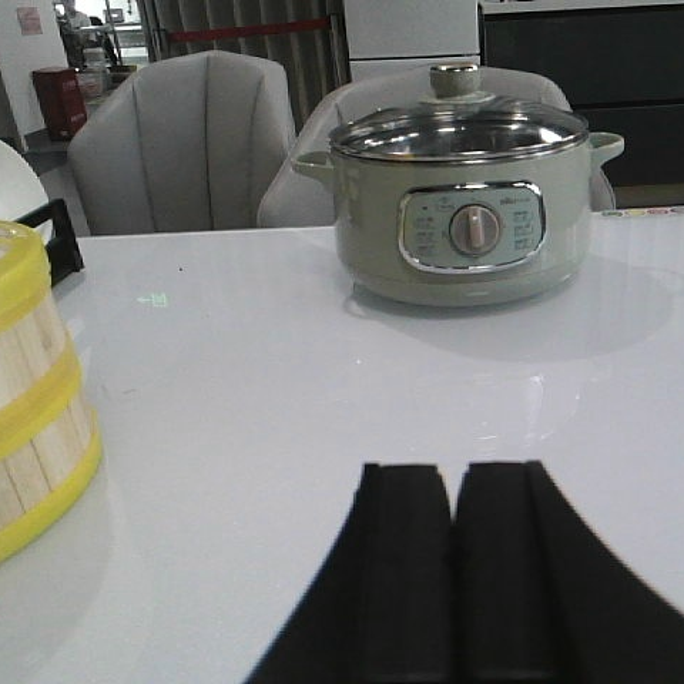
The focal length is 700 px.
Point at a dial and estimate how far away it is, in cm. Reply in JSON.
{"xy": [473, 224], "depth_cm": 55.5}
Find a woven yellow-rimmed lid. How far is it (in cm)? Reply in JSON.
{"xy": [20, 260], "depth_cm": 37.8}
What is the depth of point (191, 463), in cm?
44.1
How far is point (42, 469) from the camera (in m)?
0.386
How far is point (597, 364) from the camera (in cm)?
53.1
